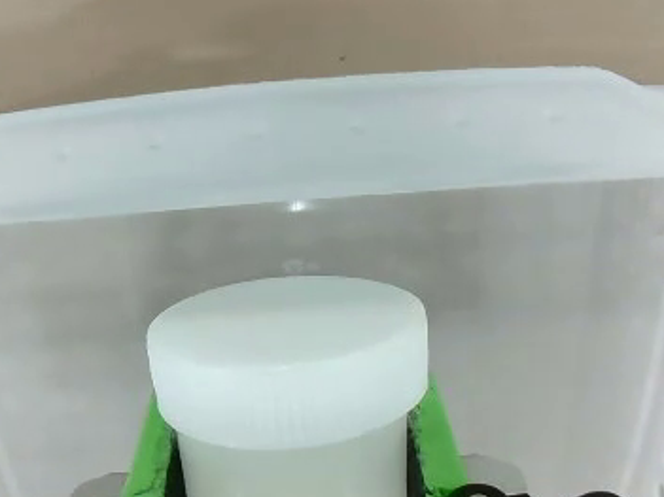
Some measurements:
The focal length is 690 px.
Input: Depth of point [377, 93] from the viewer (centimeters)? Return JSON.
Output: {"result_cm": 6.3}
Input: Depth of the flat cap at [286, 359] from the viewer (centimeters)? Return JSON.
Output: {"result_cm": 11.5}
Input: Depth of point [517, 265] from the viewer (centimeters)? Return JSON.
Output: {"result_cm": 15.6}
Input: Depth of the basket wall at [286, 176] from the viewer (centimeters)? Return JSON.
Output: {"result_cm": 6.7}
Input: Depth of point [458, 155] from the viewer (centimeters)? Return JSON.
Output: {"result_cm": 6.7}
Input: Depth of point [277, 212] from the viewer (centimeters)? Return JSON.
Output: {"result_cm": 14.8}
